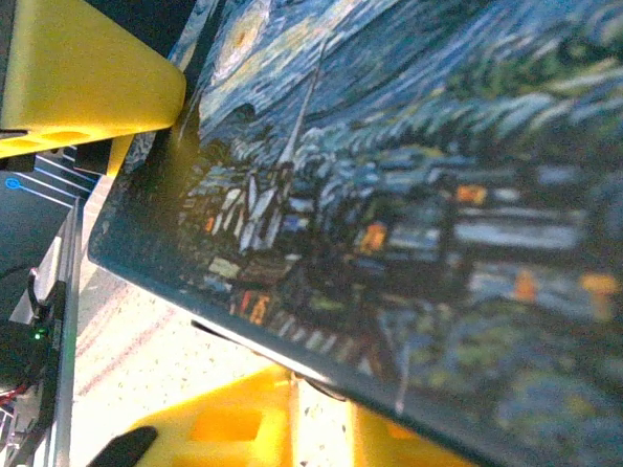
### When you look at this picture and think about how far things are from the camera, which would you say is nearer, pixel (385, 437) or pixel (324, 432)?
Pixel (385, 437).

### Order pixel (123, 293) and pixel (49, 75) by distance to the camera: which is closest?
Pixel (49, 75).

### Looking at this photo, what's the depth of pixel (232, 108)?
8.1 cm.

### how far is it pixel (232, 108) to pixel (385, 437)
6.4 cm.

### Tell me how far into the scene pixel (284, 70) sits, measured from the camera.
7.0 cm.

